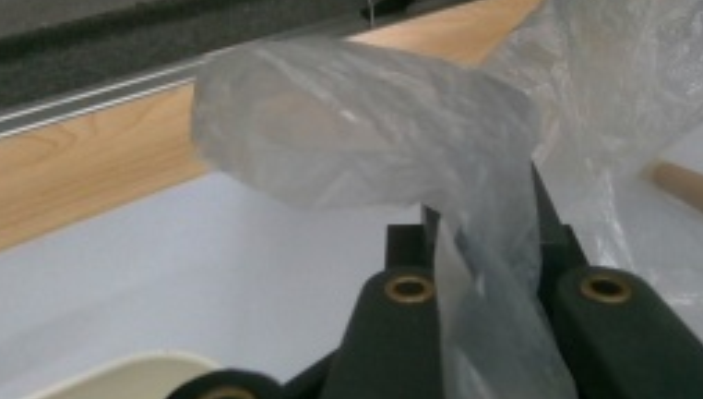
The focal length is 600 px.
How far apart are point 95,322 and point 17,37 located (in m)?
1.181

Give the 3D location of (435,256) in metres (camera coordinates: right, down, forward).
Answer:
(0.014, 0.009, 0.098)

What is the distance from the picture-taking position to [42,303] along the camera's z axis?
32.3 cm

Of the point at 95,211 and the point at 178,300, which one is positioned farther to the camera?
the point at 95,211

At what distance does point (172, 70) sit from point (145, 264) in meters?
1.015

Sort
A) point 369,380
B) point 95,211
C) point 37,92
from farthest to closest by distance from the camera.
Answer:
1. point 37,92
2. point 95,211
3. point 369,380

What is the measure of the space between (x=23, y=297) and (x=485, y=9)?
43.2 cm

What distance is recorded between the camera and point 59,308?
322mm

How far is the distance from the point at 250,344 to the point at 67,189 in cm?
16.0

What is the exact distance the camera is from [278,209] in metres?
0.369

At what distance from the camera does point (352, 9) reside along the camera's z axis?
1.464m

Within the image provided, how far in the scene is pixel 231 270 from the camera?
13.47 inches

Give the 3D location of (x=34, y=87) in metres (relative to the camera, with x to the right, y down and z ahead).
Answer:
(-0.613, -0.221, 1.218)

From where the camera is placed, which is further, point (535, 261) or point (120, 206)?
point (120, 206)

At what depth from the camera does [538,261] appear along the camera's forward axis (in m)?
0.093

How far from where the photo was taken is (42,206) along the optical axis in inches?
14.83

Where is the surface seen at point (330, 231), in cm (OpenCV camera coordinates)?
(-1.1, 1.8, 36.4)

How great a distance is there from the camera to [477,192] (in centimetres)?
11.9

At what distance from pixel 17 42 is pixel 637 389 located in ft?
4.750

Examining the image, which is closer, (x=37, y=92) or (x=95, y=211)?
(x=95, y=211)

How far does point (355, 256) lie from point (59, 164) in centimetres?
19.8

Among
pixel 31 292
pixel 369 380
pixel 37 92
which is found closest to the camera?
pixel 369 380

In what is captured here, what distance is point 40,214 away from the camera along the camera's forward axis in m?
0.373
